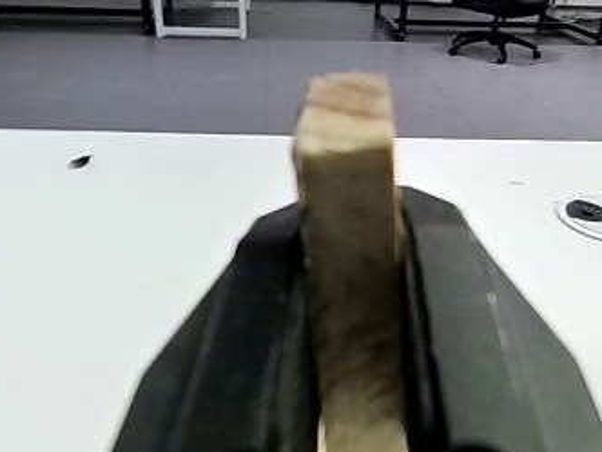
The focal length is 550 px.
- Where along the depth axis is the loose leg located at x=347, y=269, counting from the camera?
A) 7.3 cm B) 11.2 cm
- A
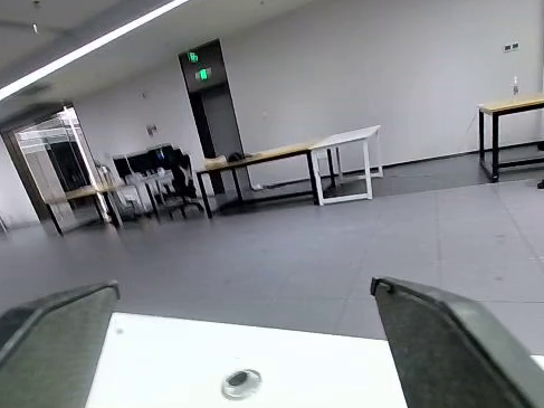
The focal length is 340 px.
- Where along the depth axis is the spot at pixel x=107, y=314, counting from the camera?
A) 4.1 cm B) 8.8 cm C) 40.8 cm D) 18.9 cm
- B
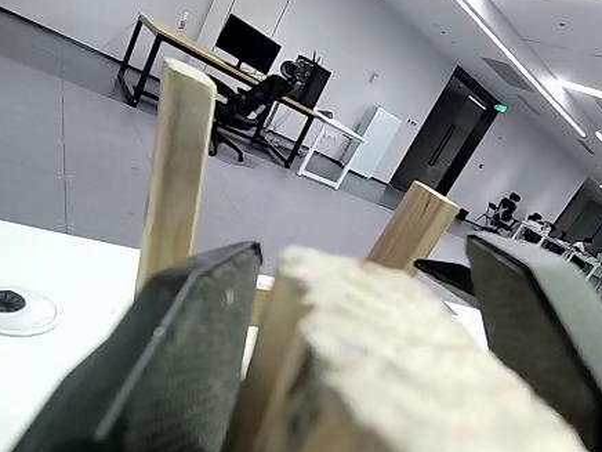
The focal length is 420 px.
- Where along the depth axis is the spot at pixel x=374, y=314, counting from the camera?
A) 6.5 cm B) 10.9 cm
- A
